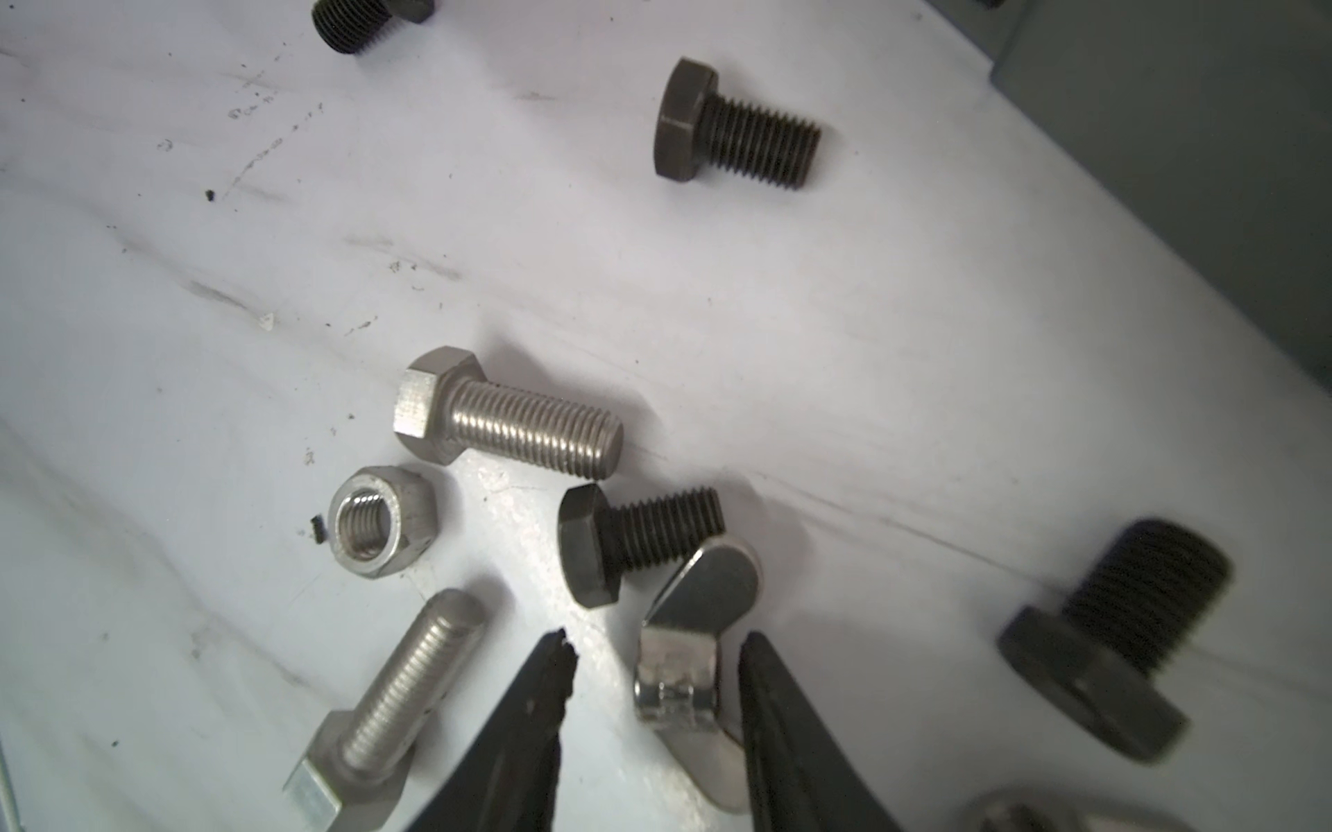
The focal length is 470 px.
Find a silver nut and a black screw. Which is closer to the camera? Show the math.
Silver nut: pixel (381, 512), depth: about 12.3 cm
Black screw: pixel (719, 131), depth: about 10.0 cm
Compare the depths: 10.0 < 12.3
Closer: black screw
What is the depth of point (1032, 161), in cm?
9.6
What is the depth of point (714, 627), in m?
0.09
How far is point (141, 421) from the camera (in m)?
0.16
